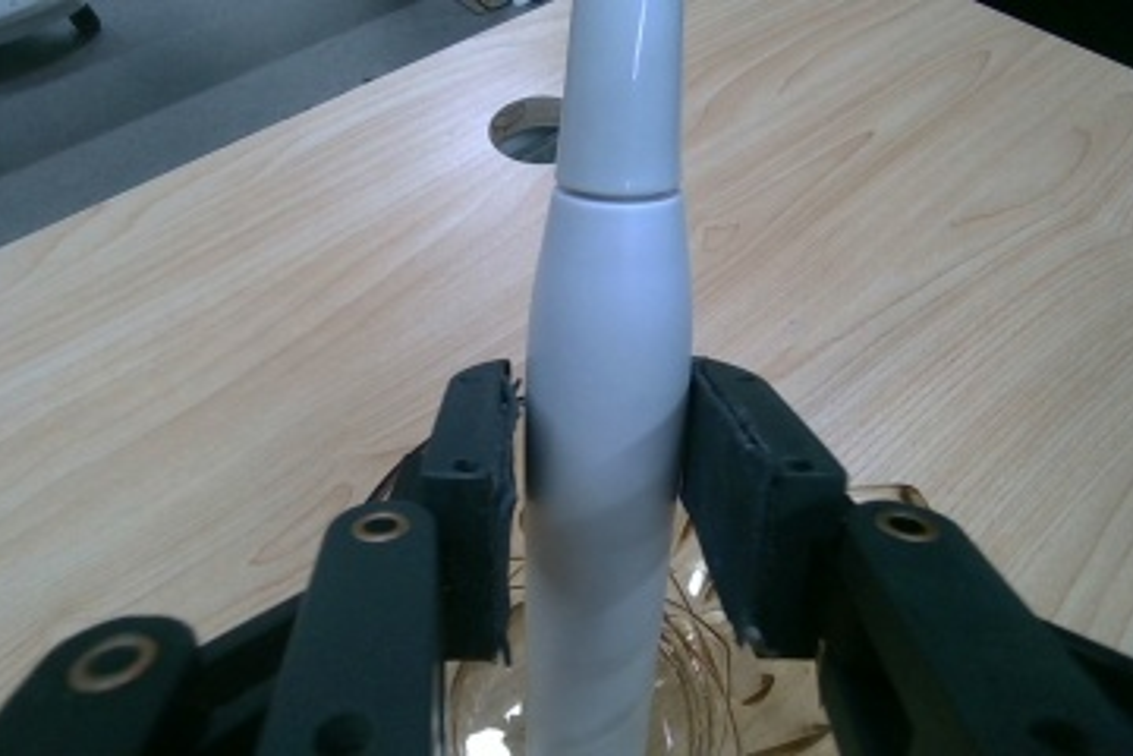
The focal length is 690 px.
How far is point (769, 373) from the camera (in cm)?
23.8
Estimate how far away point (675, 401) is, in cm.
9.0
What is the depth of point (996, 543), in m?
0.203
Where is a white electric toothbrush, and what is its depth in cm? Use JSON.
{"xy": [608, 319], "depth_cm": 8.4}
